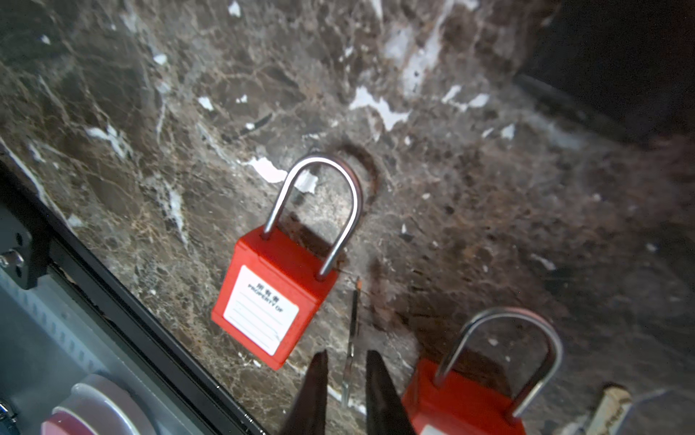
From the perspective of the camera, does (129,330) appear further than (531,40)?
Yes

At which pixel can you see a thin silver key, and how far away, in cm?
[352,339], 11.1 cm

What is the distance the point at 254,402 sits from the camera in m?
0.154

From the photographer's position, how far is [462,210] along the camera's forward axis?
8.2cm

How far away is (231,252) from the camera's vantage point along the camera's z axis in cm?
12.2

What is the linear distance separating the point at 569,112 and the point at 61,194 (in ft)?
0.832

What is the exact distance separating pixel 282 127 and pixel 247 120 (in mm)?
16

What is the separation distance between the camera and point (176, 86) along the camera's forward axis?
103 mm

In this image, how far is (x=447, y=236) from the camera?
0.087 m

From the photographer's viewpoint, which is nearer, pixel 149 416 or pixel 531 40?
pixel 531 40

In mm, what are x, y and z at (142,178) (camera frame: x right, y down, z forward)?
(-104, -22, 126)

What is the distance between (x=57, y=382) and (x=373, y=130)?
1.253 feet

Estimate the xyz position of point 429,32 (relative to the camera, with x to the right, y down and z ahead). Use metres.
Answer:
(0.025, -0.052, 0.071)

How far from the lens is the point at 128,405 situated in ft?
0.617

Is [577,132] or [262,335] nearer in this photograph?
[577,132]

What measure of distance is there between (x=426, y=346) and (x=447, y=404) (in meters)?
0.020

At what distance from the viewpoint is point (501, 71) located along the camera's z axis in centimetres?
6.8

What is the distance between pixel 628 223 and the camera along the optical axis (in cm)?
6.9
